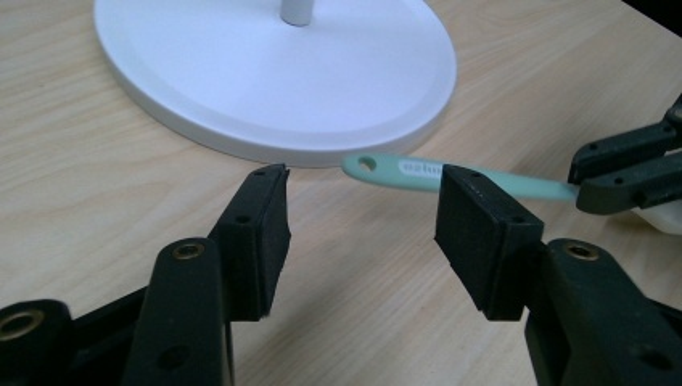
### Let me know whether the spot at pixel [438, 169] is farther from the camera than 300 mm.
no

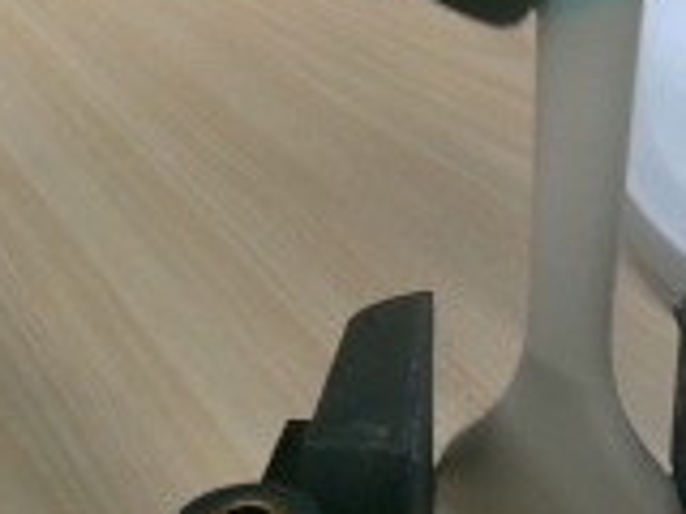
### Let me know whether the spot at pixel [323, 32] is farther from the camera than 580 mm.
no

